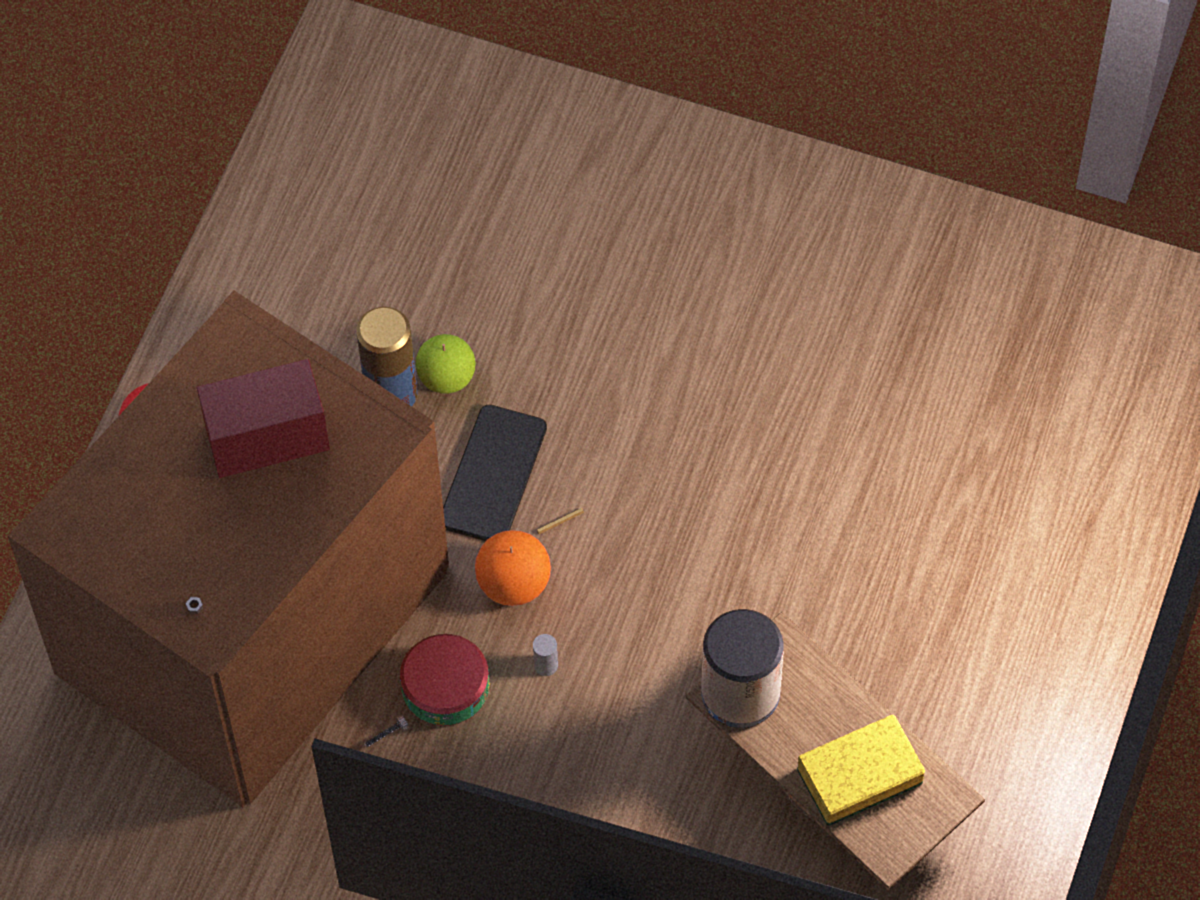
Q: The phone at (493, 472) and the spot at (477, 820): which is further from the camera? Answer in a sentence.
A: Measured from the camera, the farther of the phone at (493, 472) and the spot at (477, 820) is the phone at (493, 472).
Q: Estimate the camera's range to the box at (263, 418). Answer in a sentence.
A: The box at (263, 418) has a depth from the camera of 10.6 feet.
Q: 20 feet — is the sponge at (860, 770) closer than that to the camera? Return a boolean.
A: true
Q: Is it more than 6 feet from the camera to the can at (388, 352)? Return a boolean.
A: true
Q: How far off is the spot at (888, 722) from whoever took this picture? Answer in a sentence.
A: The spot at (888, 722) appears at a camera distance of 11.0 feet.
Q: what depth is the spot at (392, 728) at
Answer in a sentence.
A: The distance from the camera to the spot at (392, 728) comes out to 11.4 feet.
